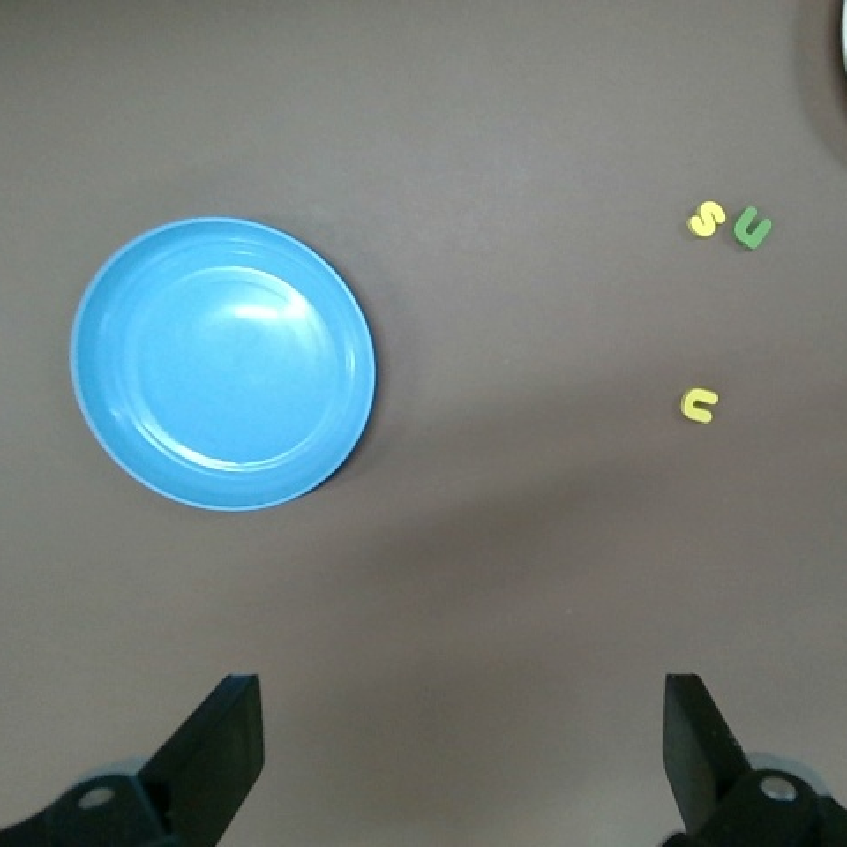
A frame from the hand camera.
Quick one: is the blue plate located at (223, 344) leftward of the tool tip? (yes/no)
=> yes
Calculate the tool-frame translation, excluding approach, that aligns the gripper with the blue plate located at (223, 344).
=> left 0.188 meters, up 0.094 meters
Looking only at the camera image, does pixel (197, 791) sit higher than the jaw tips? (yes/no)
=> no
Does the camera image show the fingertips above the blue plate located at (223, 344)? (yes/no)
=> no
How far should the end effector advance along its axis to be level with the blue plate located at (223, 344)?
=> 0.316 meters
